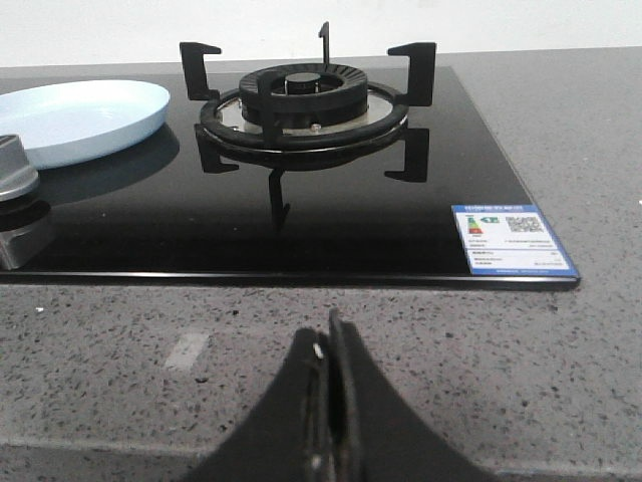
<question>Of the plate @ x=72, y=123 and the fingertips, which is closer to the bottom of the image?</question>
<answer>the fingertips</answer>
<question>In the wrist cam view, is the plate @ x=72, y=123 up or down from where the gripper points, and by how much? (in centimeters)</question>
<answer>up 0.5cm</answer>
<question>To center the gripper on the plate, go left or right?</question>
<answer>left</answer>
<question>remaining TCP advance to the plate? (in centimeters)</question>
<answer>34.2cm</answer>
